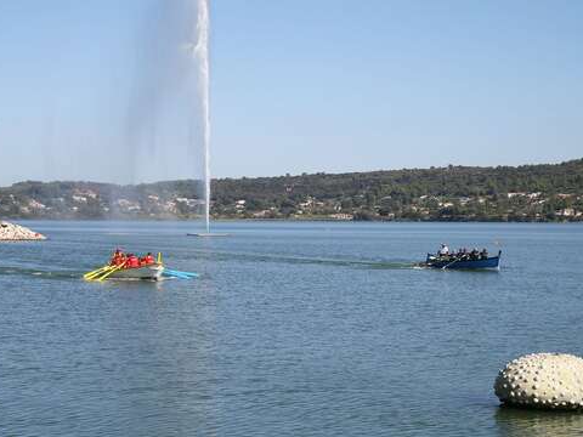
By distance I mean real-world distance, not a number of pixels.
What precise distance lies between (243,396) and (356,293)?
33052 millimetres

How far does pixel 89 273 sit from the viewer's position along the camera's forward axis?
70.8 meters

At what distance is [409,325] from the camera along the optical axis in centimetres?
4371

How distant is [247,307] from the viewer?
51.2m

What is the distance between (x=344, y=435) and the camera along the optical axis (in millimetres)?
23606

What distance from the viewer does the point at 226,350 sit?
36.0 m

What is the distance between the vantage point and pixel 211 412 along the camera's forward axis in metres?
26.0

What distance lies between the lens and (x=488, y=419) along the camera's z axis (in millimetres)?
25051

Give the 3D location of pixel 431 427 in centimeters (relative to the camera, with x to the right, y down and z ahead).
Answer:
(335, 501, 2435)

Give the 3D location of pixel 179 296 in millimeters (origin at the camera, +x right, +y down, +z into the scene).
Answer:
(-6393, 4460, 58047)

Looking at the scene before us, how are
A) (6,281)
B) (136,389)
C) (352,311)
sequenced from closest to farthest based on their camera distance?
(136,389) → (352,311) → (6,281)

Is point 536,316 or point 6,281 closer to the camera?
point 536,316

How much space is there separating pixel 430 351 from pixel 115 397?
1263 cm

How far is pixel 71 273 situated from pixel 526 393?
55.0 metres

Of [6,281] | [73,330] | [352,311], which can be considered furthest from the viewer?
[6,281]

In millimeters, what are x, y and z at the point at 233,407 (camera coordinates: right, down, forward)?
(-1502, 4917, 26550)

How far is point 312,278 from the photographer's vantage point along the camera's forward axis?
240 feet

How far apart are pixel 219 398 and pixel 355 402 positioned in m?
3.69

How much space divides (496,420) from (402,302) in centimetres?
2956

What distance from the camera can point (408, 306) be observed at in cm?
5242

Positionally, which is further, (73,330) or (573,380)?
(73,330)

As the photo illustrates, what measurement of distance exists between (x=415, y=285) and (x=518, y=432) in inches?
1693

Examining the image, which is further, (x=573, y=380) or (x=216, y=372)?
(x=216, y=372)
